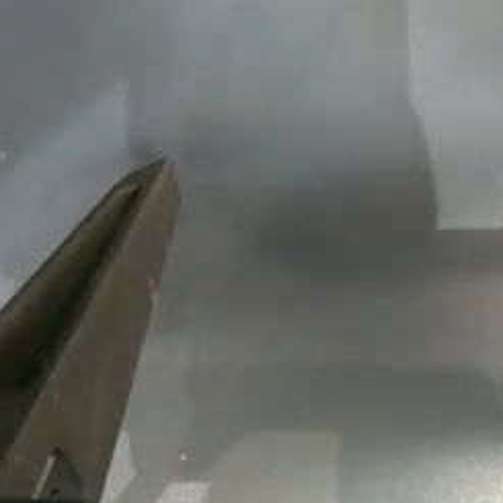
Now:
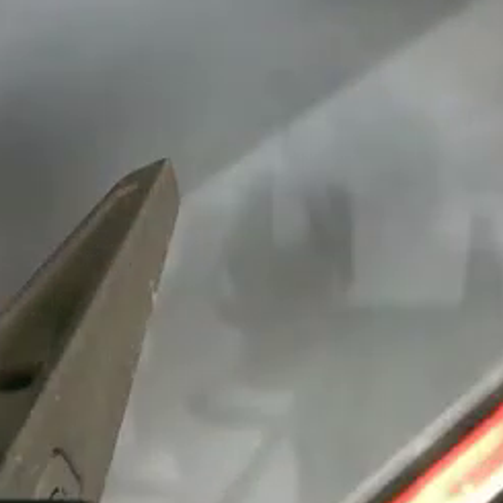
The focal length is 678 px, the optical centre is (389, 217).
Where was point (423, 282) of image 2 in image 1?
[357, 460]
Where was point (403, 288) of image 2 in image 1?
[316, 475]
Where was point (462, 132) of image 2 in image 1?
[431, 121]
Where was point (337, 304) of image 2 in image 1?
out of view
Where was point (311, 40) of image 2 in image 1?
out of view
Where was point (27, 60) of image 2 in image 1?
out of view
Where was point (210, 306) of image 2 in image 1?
out of view
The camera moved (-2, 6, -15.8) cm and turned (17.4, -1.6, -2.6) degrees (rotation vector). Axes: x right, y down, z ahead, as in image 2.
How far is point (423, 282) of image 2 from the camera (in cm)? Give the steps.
In image 1: (357, 460)
Lens distortion: small
With the camera's turn undone = (357, 460) rotated by (-17.4, 1.6, 2.6) degrees = (354, 728)
Disparity in y = 728 - 282 = 446 px
Pixels from centre = 728 - 217 = 511 px
Depth = (focal length * move down - pixels from centre * move ahead) / disparity = (678 * 6 - 511 * (-15.8)) / 446 = (4068 - (-8073.8)) / 446 = 12141.8 / 446 = 27.2 cm
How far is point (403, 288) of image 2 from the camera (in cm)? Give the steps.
In image 1: (316, 475)
Lens distortion: small
With the camera's turn undone = (316, 475) rotated by (-17.4, 1.6, 2.6) degrees = (304, 745)
Disparity in y = 745 - 288 = 457 px
Pixels from centre = 745 - 217 = 528 px
Depth = (focal length * move down - pixels from centre * move ahead) / disparity = (678 * 6 - 528 * (-15.8)) / 457 = (4068 - (-8342.4)) / 457 = 12410.4 / 457 = 27.2 cm
